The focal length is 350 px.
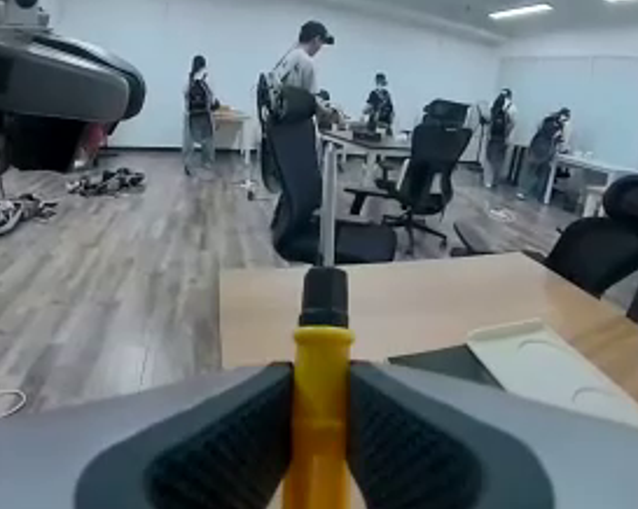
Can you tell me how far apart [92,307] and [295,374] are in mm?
2000

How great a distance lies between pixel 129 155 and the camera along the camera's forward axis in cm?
473.6

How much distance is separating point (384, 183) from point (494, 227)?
1433mm

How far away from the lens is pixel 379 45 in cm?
486.2

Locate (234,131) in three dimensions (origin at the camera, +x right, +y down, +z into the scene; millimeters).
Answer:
(-1334, -1898, 5172)

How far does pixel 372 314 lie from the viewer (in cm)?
64.2

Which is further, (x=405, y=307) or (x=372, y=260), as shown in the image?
(x=372, y=260)

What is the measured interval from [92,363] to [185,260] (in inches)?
40.02

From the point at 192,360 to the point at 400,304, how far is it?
1.167 meters

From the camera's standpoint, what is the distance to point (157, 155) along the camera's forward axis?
16.198 ft

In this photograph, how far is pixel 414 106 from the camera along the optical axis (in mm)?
5305

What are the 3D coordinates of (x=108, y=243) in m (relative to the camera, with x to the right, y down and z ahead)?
(-1.523, -0.033, 2.339)

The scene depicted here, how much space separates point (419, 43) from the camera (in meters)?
4.938

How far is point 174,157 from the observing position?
16.025 ft

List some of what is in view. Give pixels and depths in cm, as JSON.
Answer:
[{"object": "container", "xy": [559, 372], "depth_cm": 40.7}, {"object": "screwdriver", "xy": [316, 496], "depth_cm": 10.4}]

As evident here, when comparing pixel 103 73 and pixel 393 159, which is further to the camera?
pixel 393 159

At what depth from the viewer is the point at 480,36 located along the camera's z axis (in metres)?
5.073
